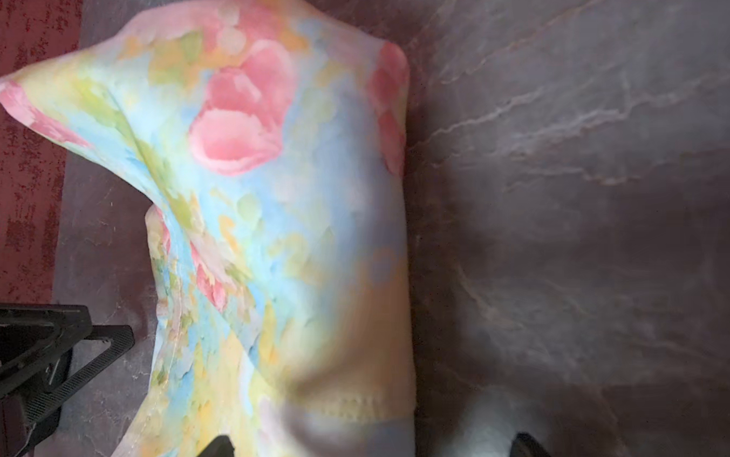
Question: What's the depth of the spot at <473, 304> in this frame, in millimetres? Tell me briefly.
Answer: From the viewpoint of this photo, the spot at <473, 304> is 117 mm away.

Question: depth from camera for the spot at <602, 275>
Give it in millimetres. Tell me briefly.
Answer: The distance between the lens and the spot at <602, 275> is 95 mm.

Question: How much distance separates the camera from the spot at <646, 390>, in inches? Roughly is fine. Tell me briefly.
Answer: The camera is separated from the spot at <646, 390> by 3 in.

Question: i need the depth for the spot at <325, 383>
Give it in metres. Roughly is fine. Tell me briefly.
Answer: The camera sees the spot at <325, 383> at a depth of 0.10 m.

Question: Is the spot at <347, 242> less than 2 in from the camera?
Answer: No

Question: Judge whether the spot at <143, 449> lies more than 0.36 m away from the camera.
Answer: No

